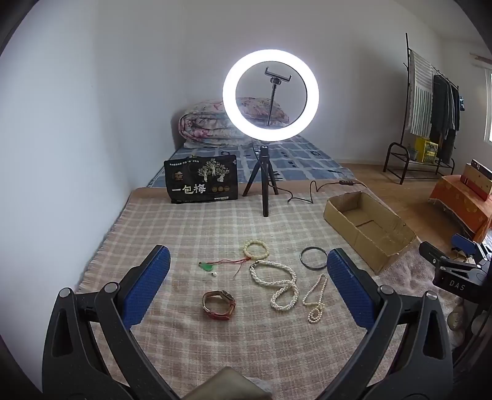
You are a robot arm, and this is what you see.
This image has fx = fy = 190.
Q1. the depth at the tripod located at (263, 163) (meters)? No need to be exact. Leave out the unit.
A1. 0.56

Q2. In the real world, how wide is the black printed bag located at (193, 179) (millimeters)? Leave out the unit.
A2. 144

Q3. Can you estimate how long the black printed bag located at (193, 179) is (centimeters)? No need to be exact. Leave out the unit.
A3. 23

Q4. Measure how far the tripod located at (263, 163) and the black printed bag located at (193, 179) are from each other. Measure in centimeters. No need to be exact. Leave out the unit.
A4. 23

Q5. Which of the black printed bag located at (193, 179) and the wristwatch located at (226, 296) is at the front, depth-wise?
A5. wristwatch

